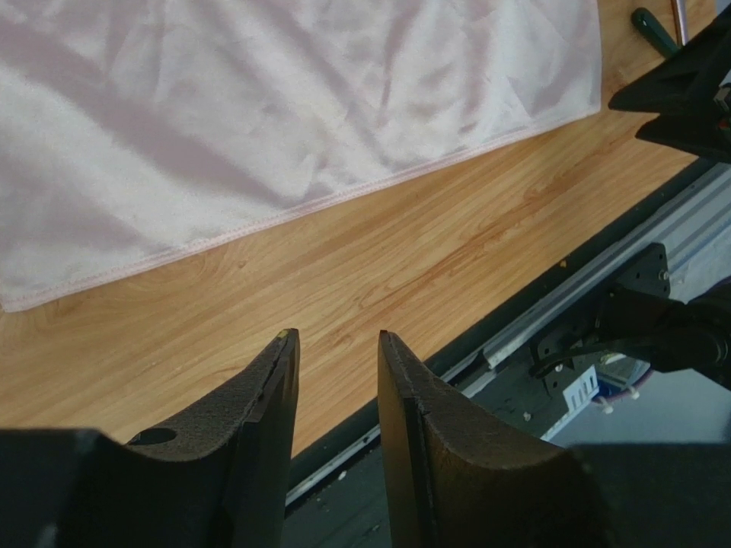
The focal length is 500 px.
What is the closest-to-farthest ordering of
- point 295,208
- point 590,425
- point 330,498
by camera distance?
point 295,208 < point 330,498 < point 590,425

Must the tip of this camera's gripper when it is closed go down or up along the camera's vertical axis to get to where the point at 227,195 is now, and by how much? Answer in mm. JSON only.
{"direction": "up", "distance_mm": 68}

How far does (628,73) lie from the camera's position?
46.5 cm

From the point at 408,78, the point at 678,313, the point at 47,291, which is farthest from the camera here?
the point at 678,313

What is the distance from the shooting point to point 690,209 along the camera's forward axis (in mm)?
559

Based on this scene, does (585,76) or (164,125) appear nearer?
(164,125)

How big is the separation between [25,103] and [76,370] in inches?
5.67

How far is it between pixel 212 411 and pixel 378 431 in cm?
33.0

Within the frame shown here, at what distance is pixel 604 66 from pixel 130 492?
511 millimetres

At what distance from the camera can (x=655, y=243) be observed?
532 mm

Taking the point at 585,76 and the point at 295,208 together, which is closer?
the point at 295,208

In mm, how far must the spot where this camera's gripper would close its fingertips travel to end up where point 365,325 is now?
219

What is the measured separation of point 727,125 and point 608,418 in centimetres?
33.1

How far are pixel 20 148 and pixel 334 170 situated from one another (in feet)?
0.584

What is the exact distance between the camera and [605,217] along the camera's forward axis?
488 millimetres

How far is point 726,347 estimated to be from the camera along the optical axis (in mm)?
390

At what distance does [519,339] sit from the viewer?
1.478ft

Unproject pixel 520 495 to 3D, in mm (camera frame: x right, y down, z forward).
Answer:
(13, 18, 40)

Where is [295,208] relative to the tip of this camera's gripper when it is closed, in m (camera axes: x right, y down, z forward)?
(-0.038, -0.063, 0.172)

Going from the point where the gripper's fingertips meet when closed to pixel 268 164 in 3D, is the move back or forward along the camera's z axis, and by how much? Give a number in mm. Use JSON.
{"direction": "forward", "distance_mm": 157}

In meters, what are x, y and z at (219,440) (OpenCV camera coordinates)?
(-0.021, 0.024, 0.069)

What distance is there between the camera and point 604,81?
45.0 centimetres

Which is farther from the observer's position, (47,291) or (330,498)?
(330,498)

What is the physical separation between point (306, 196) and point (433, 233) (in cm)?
11.1

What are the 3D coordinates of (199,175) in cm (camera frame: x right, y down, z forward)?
(-9.8, -5.8, 28.6)

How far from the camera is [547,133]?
426 mm

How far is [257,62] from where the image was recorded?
0.955 feet
